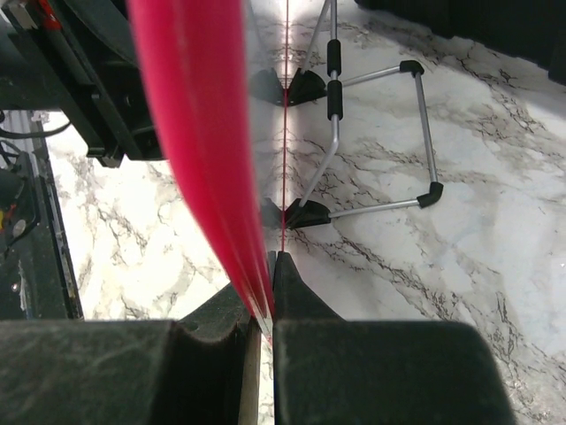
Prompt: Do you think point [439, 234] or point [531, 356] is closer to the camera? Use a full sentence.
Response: Between point [439, 234] and point [531, 356], the one that comes first in depth is point [531, 356].

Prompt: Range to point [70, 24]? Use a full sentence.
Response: From the look of it, point [70, 24] is 5.5 inches from the camera.

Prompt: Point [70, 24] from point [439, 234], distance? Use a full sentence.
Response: The straight-line distance between point [70, 24] and point [439, 234] is 10.6 inches.

